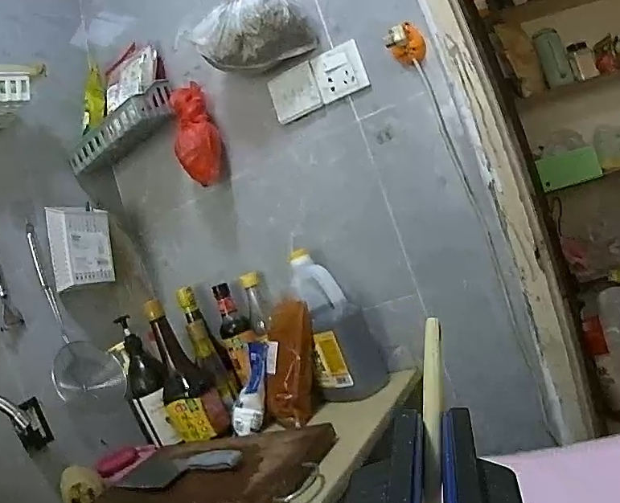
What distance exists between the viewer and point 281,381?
755mm

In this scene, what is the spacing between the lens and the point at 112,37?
3.300ft

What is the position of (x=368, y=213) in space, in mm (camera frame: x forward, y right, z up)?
(790, 93, 61)

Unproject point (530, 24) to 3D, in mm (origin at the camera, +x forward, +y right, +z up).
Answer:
(1769, 862, 981)

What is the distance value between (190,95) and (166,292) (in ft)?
1.346

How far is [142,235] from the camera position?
3.412 feet

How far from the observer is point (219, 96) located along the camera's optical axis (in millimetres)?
885

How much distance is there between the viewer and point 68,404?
798 mm

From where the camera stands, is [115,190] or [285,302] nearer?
[285,302]

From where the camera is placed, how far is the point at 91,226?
0.894 m

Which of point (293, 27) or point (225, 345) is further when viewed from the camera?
point (225, 345)

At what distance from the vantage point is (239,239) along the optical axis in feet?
3.008

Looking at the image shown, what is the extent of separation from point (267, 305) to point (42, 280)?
443 mm

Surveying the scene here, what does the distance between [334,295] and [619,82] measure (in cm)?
166.1

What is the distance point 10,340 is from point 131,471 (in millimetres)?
309

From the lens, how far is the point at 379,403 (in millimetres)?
708

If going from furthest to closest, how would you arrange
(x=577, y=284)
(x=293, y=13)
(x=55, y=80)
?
(x=577, y=284) > (x=55, y=80) > (x=293, y=13)

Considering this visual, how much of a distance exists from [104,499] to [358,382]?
0.447 metres

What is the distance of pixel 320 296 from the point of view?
0.770 meters

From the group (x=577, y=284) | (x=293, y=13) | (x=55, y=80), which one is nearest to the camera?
(x=293, y=13)

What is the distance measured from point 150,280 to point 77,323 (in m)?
0.208

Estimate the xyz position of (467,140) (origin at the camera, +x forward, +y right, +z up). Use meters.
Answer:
(0.702, 0.230, 0.171)
